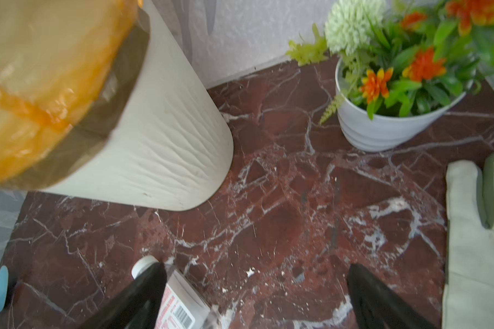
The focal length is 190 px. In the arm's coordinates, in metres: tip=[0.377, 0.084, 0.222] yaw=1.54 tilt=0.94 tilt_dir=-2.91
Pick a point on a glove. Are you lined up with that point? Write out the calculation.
Glove: at (466, 309)
Spot straight below the gripper: (298, 260)
Gap right in the image ≈ 0.179 m
Gap up in the image ≈ -0.043 m
Image right, in the arm's axes = (cos(yaw), sin(yaw)) = (cos(1.54), sin(1.54)) = (0.031, 1.000)
Image up, in the arm's axes = (-sin(yaw), cos(yaw)) = (-1.000, 0.031)
Move = gap right * image right + gap up * image up = 0.179 * (0.031, 1.000) + (-0.043) * (-1.000, 0.031) = (0.049, 0.178) m
Goal = tip + move = (0.377, 0.084) + (0.049, 0.178) = (0.426, 0.262) m
Length of the move = sqrt(0.049^2 + 0.178^2) = 0.185 m
Lined up (within 0.02 m)? 0.185 >= 0.02, so no
